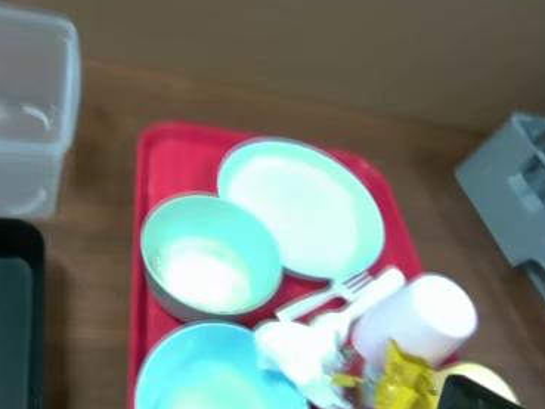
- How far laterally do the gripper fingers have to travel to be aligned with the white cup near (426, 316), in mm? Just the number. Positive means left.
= -168
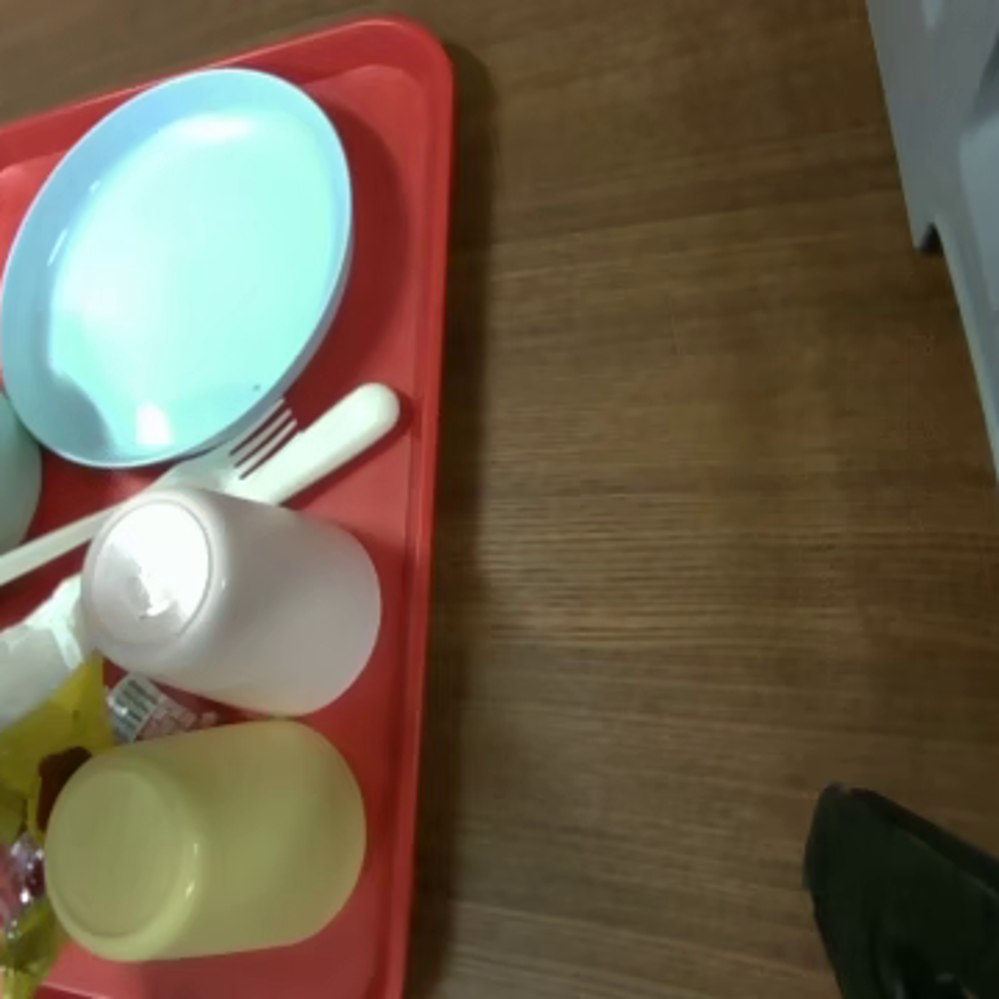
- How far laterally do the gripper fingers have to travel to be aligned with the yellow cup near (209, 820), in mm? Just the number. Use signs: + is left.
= 50
